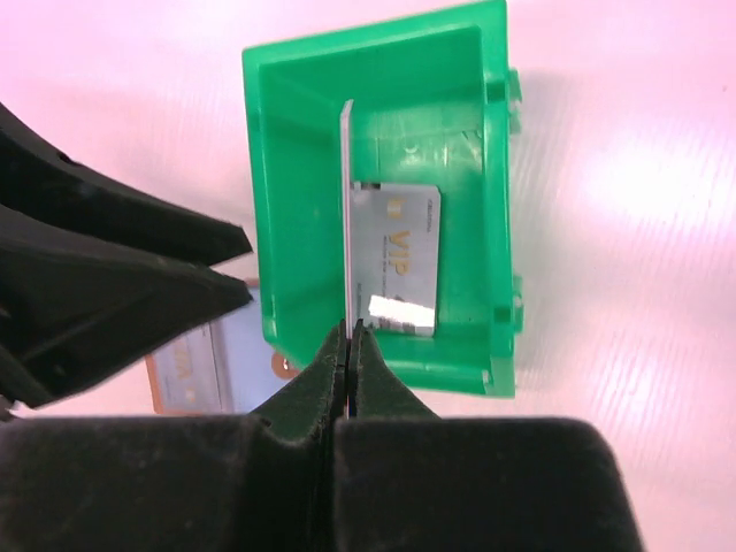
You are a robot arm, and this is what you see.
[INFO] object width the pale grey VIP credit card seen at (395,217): 5.5 centimeters
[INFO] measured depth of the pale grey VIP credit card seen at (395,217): 27.5 centimeters
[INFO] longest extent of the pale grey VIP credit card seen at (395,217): 9.0 centimeters
